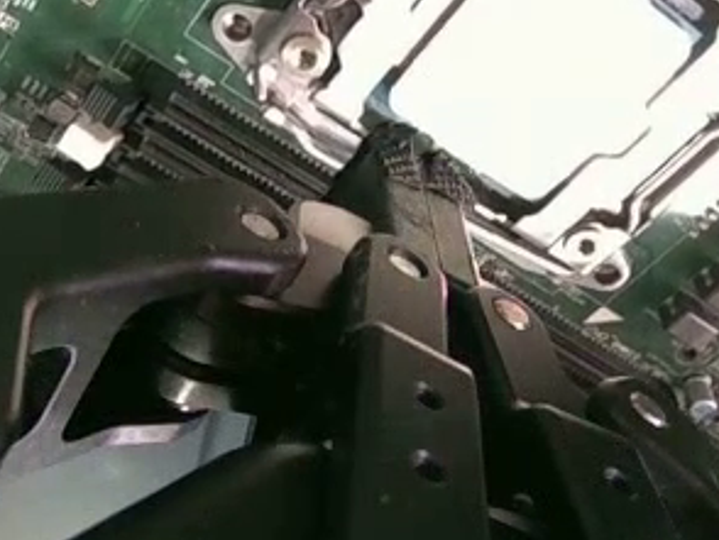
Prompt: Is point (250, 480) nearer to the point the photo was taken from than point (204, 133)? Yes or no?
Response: yes

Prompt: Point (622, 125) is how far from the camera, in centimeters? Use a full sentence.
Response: Looking through the camera, point (622, 125) is about 18.0 centimetres away.

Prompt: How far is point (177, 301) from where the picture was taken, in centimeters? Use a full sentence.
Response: The camera sees point (177, 301) at a depth of 10.4 centimetres.

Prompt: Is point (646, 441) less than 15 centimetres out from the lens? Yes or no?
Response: yes

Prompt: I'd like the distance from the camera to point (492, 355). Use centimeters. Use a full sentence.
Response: Relative to the camera, point (492, 355) sits at a depth of 11.4 centimetres.

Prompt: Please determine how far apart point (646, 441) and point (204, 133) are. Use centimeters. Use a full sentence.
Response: The distance separating point (646, 441) and point (204, 133) is roughly 10.9 centimetres.

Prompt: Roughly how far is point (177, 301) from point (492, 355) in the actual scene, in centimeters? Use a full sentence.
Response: The direct distance between point (177, 301) and point (492, 355) works out to 3.7 centimetres.

